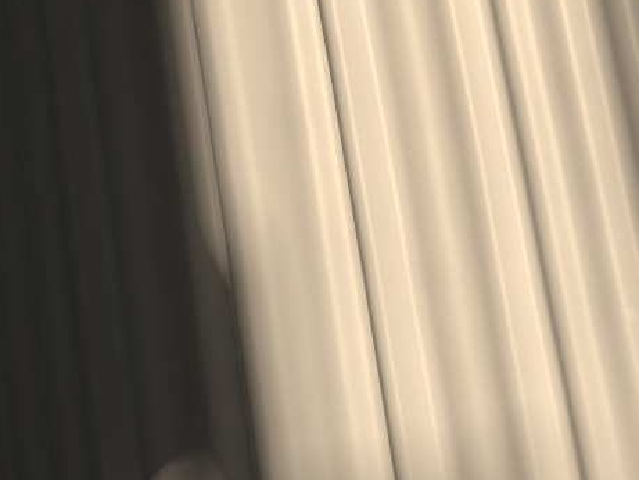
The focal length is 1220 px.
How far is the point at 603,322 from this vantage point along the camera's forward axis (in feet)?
14.0

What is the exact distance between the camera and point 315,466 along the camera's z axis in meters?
4.67

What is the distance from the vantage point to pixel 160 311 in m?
5.08

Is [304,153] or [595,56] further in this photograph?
[304,153]

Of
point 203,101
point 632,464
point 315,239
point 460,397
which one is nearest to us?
point 632,464

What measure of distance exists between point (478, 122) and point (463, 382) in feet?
3.10

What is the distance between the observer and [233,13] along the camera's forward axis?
5.14 m

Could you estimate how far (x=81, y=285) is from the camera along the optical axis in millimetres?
5231

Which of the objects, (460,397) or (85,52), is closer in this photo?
(460,397)

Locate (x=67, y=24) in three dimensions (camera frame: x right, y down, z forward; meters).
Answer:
(-1.15, -0.98, 5.56)

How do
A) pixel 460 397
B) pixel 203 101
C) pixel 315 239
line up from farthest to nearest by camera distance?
pixel 203 101 → pixel 315 239 → pixel 460 397

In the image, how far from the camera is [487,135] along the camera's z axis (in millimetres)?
4570

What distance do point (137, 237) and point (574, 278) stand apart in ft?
6.07

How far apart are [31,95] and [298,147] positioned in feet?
4.72

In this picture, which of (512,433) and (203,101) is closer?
(512,433)

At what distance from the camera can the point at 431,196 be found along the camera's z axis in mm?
4620

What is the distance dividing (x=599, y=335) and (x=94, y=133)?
2.43 m

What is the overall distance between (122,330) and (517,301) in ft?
5.80

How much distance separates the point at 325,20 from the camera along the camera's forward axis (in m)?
4.86

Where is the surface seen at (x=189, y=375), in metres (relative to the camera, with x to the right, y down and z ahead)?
(-0.53, 0.55, 4.96)

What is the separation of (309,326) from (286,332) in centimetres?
11

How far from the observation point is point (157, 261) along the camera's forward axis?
5134 mm

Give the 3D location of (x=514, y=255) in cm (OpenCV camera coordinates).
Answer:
(69, 6, 448)
